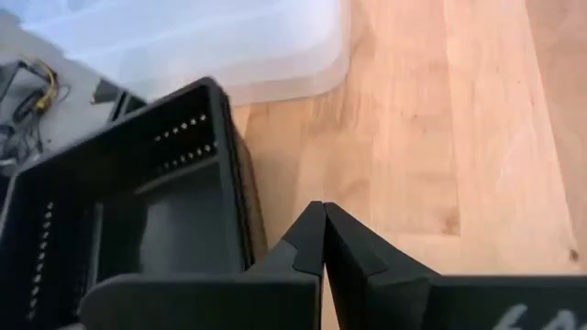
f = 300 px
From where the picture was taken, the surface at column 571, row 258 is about 13 centimetres away.
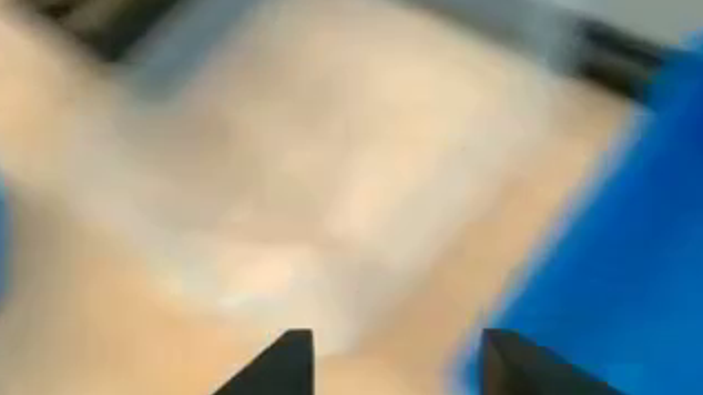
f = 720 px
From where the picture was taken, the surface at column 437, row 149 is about 33 centimetres away.
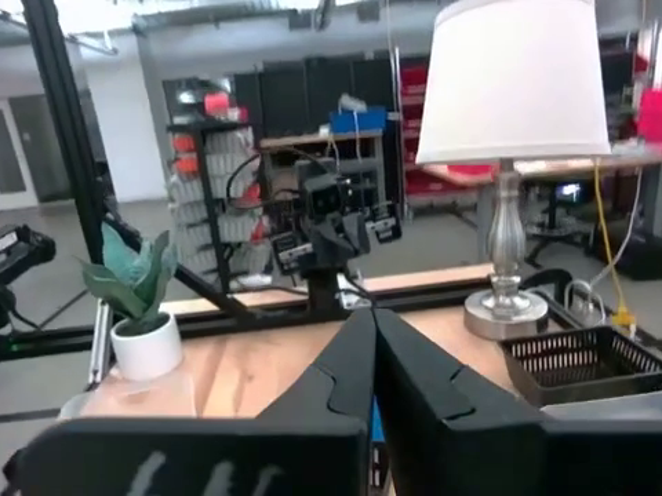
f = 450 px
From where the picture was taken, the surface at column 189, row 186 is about 269 centimetres away.
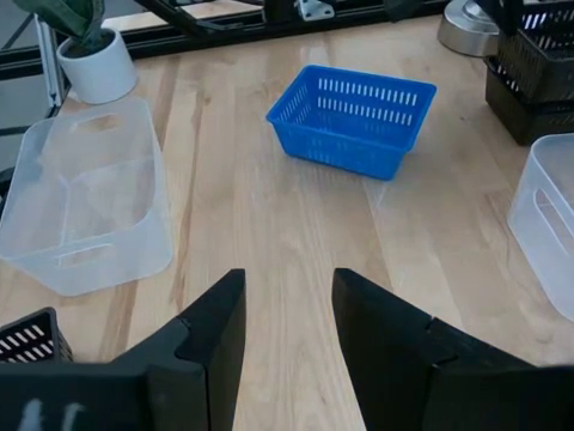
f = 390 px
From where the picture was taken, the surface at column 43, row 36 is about 55 centimetres away.
